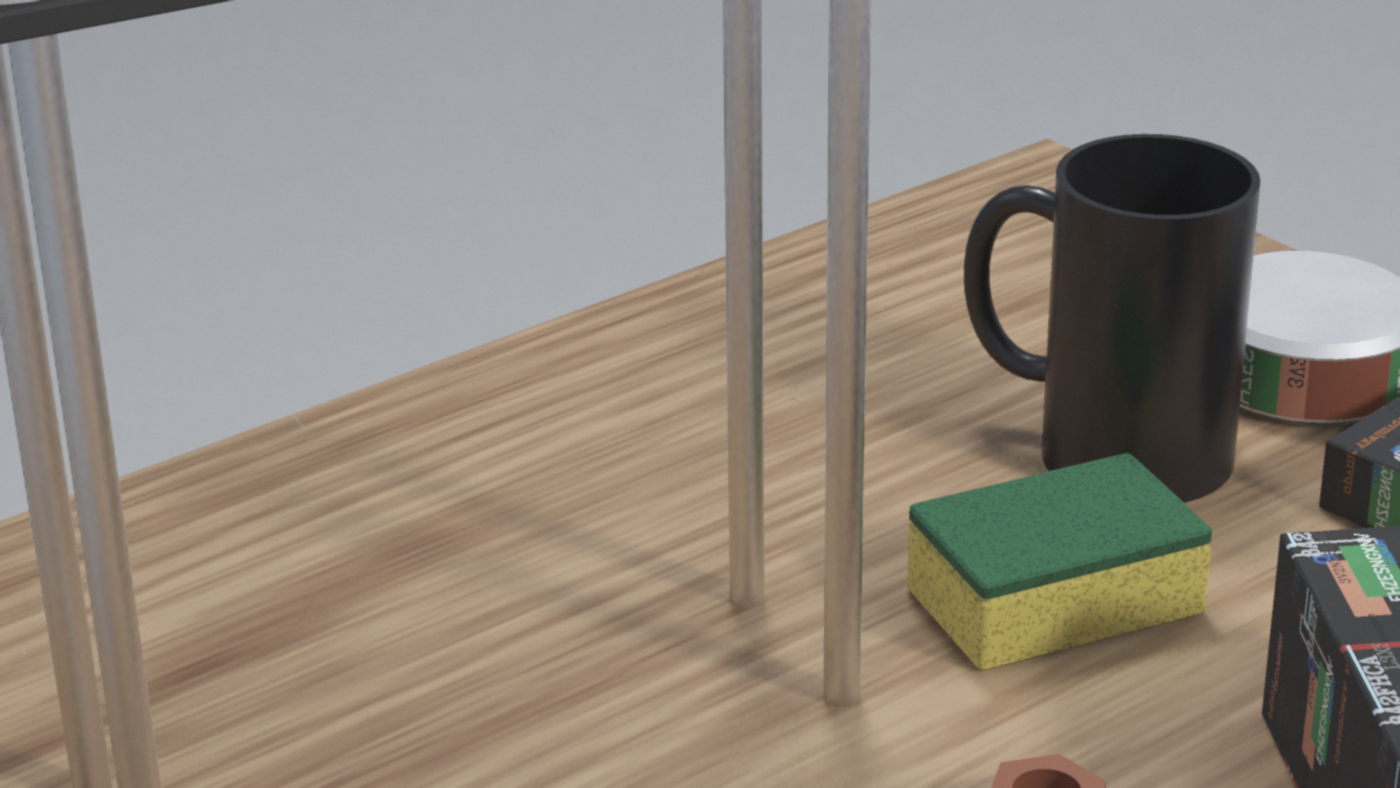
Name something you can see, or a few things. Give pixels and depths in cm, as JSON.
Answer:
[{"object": "mug", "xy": [1135, 304], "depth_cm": 95.1}, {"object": "can", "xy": [1320, 339], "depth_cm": 102.2}]

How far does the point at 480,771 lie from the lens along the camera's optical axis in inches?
33.83

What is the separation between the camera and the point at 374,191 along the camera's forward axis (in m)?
3.315

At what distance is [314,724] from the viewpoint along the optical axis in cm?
88.2

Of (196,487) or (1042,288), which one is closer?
(196,487)

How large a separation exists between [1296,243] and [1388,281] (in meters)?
2.138

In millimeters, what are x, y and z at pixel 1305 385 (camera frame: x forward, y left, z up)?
(1024, -224, 3)

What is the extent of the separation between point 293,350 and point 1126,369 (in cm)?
208.9

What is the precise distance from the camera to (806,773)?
33.70 inches

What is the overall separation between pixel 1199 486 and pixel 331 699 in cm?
31.9

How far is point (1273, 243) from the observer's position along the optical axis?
46.08 inches

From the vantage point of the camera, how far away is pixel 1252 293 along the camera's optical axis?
1055 millimetres

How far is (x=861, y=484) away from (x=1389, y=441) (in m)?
0.228

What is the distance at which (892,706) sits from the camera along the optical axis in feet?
2.906

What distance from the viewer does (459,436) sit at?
1.040 metres

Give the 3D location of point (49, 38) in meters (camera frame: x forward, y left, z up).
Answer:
(0.665, 0.156, 0.085)

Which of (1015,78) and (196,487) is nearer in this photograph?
(196,487)

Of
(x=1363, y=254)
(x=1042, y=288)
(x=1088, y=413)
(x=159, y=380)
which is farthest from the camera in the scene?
(x=1363, y=254)
